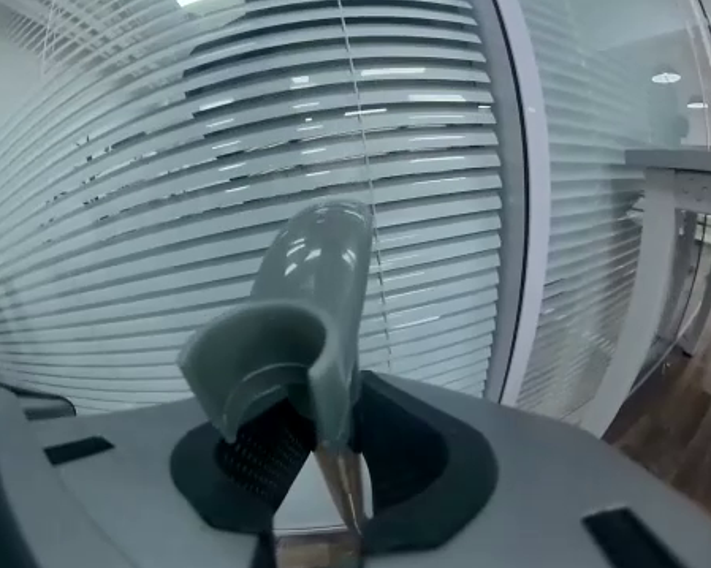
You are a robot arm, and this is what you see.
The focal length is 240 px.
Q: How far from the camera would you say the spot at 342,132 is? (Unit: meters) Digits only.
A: 0.193
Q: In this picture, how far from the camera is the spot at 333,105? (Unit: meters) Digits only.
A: 0.182
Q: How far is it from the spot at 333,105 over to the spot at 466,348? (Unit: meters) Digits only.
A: 0.325
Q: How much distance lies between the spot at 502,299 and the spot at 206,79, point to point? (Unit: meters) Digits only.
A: 0.408
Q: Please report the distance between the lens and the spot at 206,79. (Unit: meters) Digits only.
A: 0.154
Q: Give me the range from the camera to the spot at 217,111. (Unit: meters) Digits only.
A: 0.169
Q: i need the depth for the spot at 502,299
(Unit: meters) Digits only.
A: 0.278
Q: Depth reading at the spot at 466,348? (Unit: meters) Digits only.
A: 0.304
